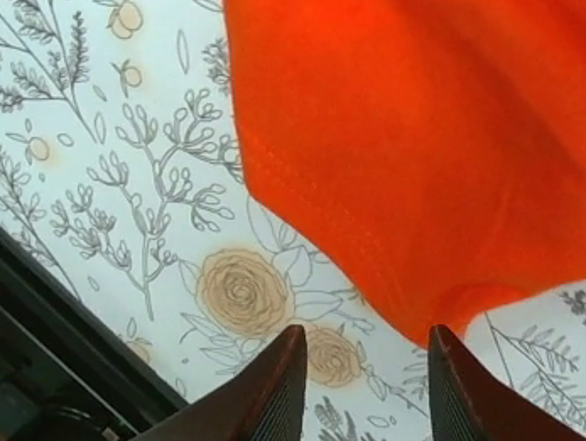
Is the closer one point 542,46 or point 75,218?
point 542,46

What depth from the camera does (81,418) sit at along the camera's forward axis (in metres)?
0.30

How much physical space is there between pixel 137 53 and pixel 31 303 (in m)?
0.13

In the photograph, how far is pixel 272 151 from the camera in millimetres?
222

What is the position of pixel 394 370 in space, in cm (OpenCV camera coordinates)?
(3.9, 5.8, 25.1)

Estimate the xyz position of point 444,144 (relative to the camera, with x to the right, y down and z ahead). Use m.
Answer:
(0.048, -0.024, 0.205)

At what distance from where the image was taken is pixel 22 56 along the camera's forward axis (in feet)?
0.84

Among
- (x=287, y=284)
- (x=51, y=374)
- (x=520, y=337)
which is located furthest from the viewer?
(x=51, y=374)

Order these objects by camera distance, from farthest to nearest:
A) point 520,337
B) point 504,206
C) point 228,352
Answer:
1. point 228,352
2. point 520,337
3. point 504,206

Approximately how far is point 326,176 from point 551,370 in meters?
0.11

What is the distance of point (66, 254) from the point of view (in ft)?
0.94

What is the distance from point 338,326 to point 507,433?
0.17 metres

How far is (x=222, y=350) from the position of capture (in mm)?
278

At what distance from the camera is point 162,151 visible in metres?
0.25

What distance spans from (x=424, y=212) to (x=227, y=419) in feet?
0.46

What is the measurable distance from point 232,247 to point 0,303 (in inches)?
4.88

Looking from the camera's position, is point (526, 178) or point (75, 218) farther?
point (75, 218)

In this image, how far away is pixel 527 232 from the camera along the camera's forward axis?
20.1 cm

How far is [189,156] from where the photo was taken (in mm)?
247

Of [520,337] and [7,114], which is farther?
[7,114]

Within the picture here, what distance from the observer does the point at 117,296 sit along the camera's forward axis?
0.29 metres

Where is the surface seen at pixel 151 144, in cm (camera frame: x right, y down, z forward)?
(-5.1, -2.7, 25.1)

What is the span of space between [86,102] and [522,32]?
0.514 feet
